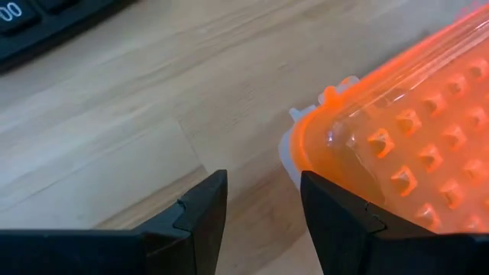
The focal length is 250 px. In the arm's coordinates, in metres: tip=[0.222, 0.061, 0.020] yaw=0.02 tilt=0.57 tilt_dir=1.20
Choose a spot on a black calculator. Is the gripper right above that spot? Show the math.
Black calculator: at (40, 22)
Going straight down, the gripper lands at: (247, 183)
Offset right in the image ≈ -0.109 m
Offset up in the image ≈ 0.077 m
Image right, in the arm's axes = (cos(yaw), sin(yaw)) = (cos(0.02), sin(0.02)) = (1.000, 0.020)
Image up, in the arm's axes = (-sin(yaw), cos(yaw)) = (-0.020, 1.000)
Move = offset right × image right + offset up × image up = -0.109 × (1.000, 0.020) + 0.077 × (-0.020, 1.000) = (-0.111, 0.075) m
Goal = tip + move = (0.222, 0.061) + (-0.111, 0.075) = (0.111, 0.136) m
Distance to move = √((-0.111)² + 0.075²) = 0.134 m
Lined up (within 0.02 m)? 0.134 ≥ 0.02, so no
